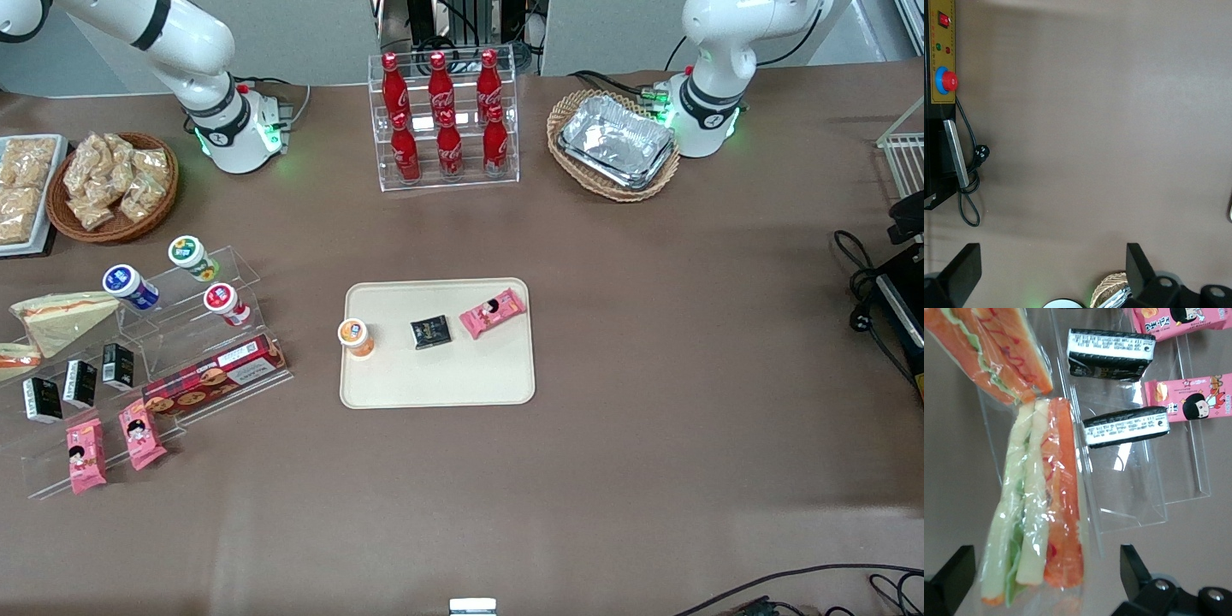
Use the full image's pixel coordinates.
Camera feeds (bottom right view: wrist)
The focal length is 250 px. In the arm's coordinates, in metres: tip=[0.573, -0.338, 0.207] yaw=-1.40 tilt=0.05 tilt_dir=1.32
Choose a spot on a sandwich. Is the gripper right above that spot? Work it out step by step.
Sandwich: at (1037, 513)
Going straight down, the gripper lands at: (1049, 547)
Error right in the picture ≈ -0.004 m
Error up in the picture ≈ 0.027 m
Picture right, in the arm's axes = (cos(yaw), sin(yaw)) = (cos(-1.40), sin(-1.40)) = (0.170, -0.985)
Picture up, in the arm's axes = (-sin(yaw), cos(yaw)) = (0.985, 0.170)
Move = error right × picture right + error up × picture up = -0.004 × (0.170, -0.985) + 0.027 × (0.985, 0.170) = (0.026, 0.009) m
Goal = tip + move = (0.573, -0.338) + (0.026, 0.009) = (0.599, -0.329) m
Length of the move = √(0.026² + 0.009²) = 0.028 m
Lined up (within 0.02 m)? 0.028 ≥ 0.02, so no
